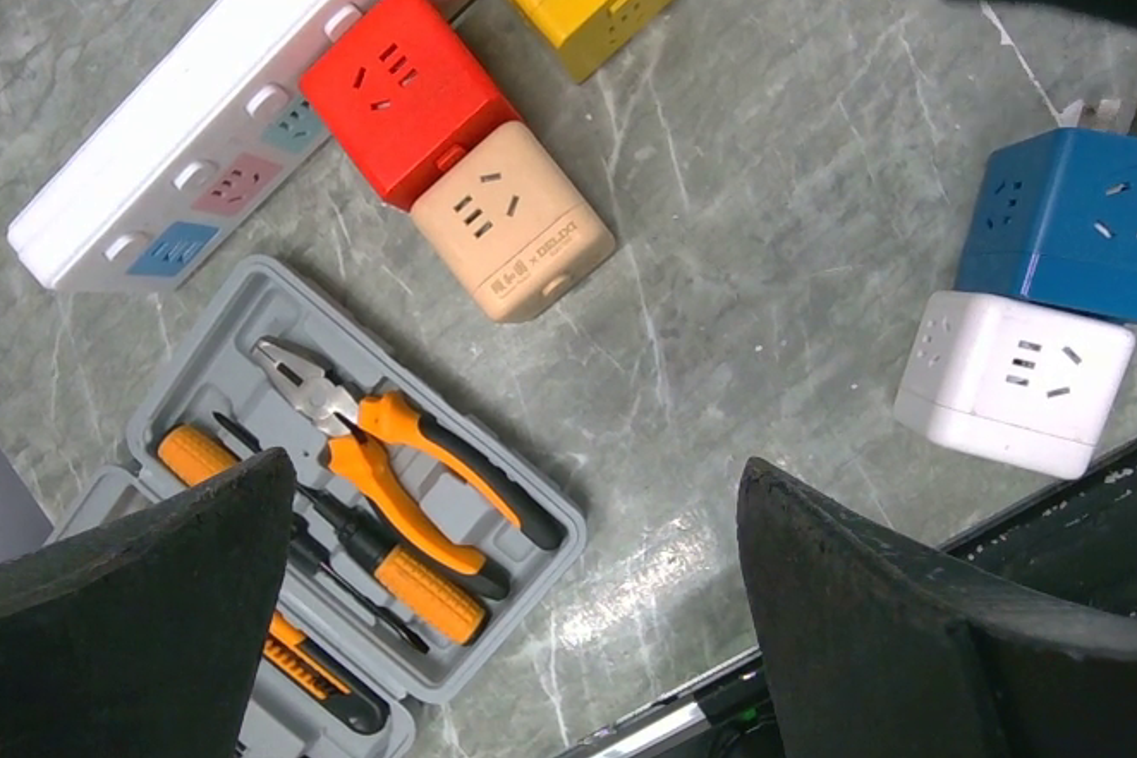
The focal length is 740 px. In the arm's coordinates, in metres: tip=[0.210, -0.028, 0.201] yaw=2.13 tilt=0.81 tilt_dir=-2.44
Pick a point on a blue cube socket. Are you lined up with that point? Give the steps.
Blue cube socket: at (1101, 212)
Going straight down, the gripper lands at: (595, 382)
Offset right in the picture: about 0.175 m
Offset up in the picture: about 0.069 m
Picture right, in the arm's axes = (cos(yaw), sin(yaw)) = (cos(2.13), sin(2.13)) = (-0.531, 0.848)
Picture up, in the arm's axes = (-sin(yaw), cos(yaw)) = (-0.848, -0.531)
Move = offset right * picture right + offset up * picture up = 0.175 * (-0.531, 0.848) + 0.069 * (-0.848, -0.531) = (-0.151, 0.112) m
New position = tip + move = (0.210, -0.028) + (-0.151, 0.112) = (0.059, 0.084) m
Length of the move = sqrt((-0.151)^2 + 0.112^2) = 0.188 m
Lined up (within 0.02 m)? 0.188 >= 0.02, so no
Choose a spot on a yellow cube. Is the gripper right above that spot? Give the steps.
Yellow cube: at (591, 2)
Going straight down, the gripper lands at: (595, 382)
Offset right in the picture: about 0.001 m
Offset up in the picture: about 0.142 m
Picture right, in the arm's axes = (cos(yaw), sin(yaw)) = (cos(2.13), sin(2.13)) = (-0.531, 0.848)
Picture up, in the arm's axes = (-sin(yaw), cos(yaw)) = (-0.848, -0.531)
Move = offset right * picture right + offset up * picture up = 0.001 * (-0.531, 0.848) + 0.142 * (-0.848, -0.531) = (-0.121, -0.075) m
New position = tip + move = (0.210, -0.028) + (-0.121, -0.075) = (0.089, -0.103) m
Length of the move = sqrt((-0.121)^2 + (-0.075)^2) = 0.142 m
Lined up (within 0.02 m)? 0.142 >= 0.02, so no
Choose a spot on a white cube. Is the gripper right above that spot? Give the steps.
White cube: at (1015, 363)
Going straight down, the gripper lands at: (595, 382)
Offset right in the picture: about 0.153 m
Offset up in the picture: about 0.016 m
Picture right, in the arm's axes = (cos(yaw), sin(yaw)) = (cos(2.13), sin(2.13)) = (-0.531, 0.848)
Picture up, in the arm's axes = (-sin(yaw), cos(yaw)) = (-0.848, -0.531)
Move = offset right * picture right + offset up * picture up = 0.153 * (-0.531, 0.848) + 0.016 * (-0.848, -0.531) = (-0.095, 0.121) m
New position = tip + move = (0.210, -0.028) + (-0.095, 0.121) = (0.115, 0.093) m
Length of the move = sqrt((-0.095)^2 + 0.121^2) = 0.154 m
Lined up (within 0.02 m)? 0.154 >= 0.02, so no
